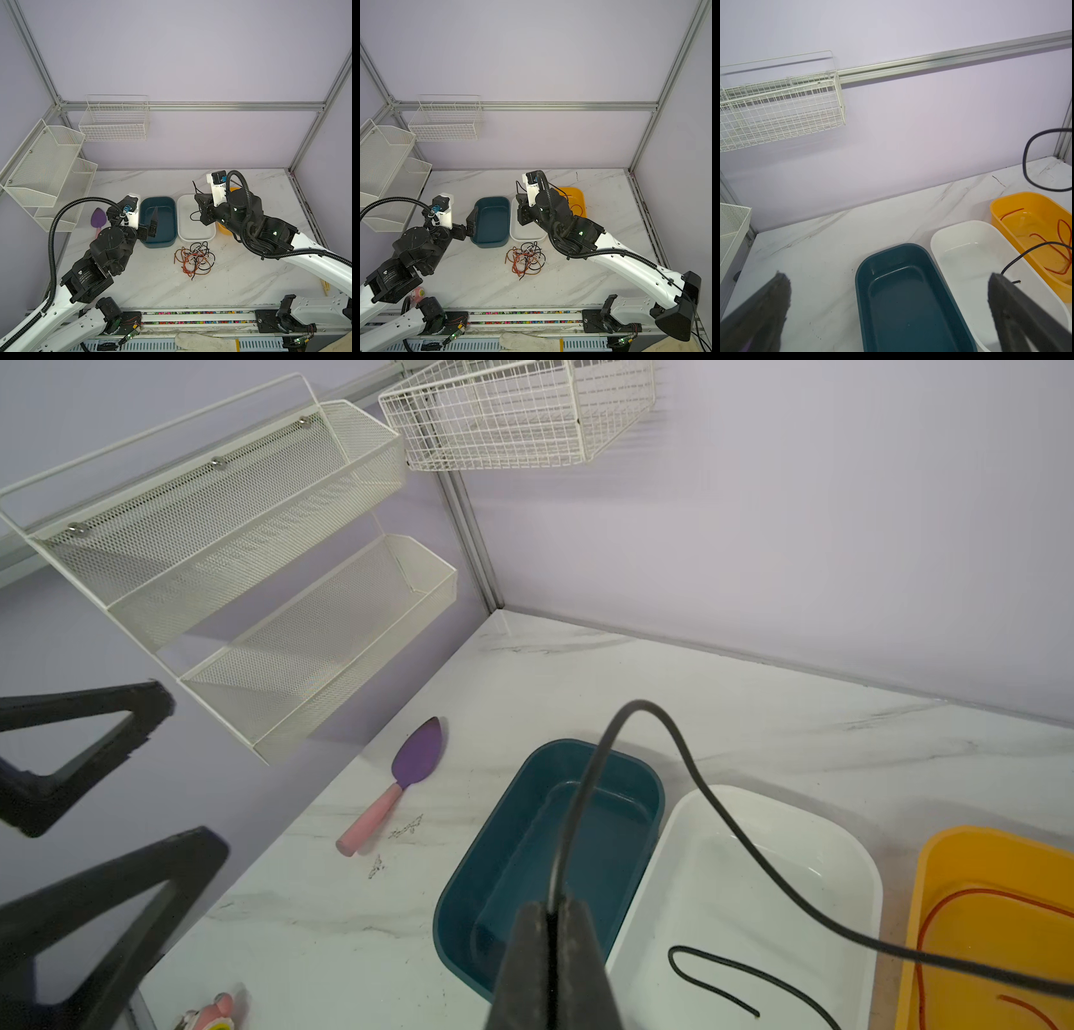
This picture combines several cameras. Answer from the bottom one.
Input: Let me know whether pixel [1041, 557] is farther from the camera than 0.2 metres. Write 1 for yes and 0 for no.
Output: 1
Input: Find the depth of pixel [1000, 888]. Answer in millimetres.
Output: I'd estimate 347 millimetres.
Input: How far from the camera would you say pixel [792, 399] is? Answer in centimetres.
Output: 40.1 centimetres or so.
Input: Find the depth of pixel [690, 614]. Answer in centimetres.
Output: Roughly 64.2 centimetres.
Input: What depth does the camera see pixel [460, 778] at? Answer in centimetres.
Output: 59.7 centimetres from the camera.
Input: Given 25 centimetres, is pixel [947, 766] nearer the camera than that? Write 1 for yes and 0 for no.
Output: 0
